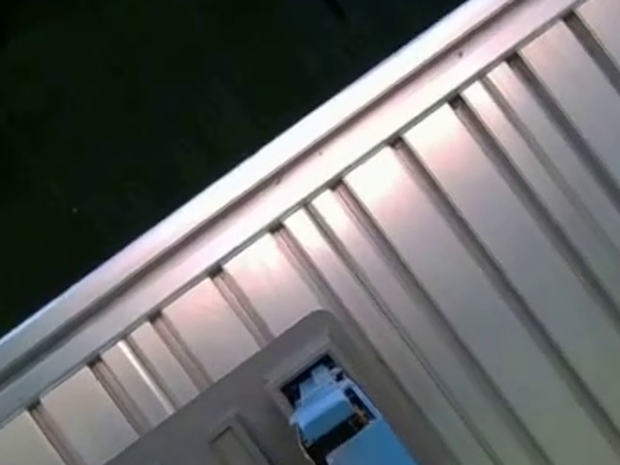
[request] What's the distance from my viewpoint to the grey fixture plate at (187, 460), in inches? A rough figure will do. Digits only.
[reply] 13
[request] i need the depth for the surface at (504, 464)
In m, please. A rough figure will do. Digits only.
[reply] 0.35
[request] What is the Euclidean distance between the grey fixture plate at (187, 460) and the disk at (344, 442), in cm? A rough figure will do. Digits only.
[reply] 17
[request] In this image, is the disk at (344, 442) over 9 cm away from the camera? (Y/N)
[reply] Y
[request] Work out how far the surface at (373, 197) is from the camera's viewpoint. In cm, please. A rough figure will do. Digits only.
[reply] 36
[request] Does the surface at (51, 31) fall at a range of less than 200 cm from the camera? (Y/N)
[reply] Y
